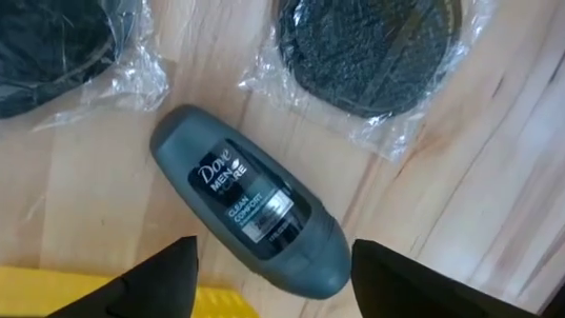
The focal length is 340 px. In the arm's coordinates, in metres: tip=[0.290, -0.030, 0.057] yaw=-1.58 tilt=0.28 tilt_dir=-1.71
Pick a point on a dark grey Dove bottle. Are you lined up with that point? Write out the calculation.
Dark grey Dove bottle: pixel (253, 215)
Going straight down, the gripper lands at: (242, 202)
Gap right in the image ≈ 0.004 m
Gap up in the image ≈ -0.005 m
Image right, in the arm's axes = (cos(yaw), sin(yaw)) = (cos(-1.58), sin(-1.58)) = (-0.009, -1.000)
Image up, in the arm's axes = (-sin(yaw), cos(yaw)) = (1.000, -0.009)
Move = gap right × image right + gap up × image up = 0.004 × (-0.009, -1.000) + (-0.005) × (1.000, -0.009) = (-0.005, -0.004) m
New position = tip + move = (0.290, -0.030) + (-0.005, -0.004) = (0.285, -0.034) m
Distance to move = √((-0.005)² + (-0.004)²) = 0.006 m
Lined up (within 0.02 m)? 0.006 < 0.02, so yes
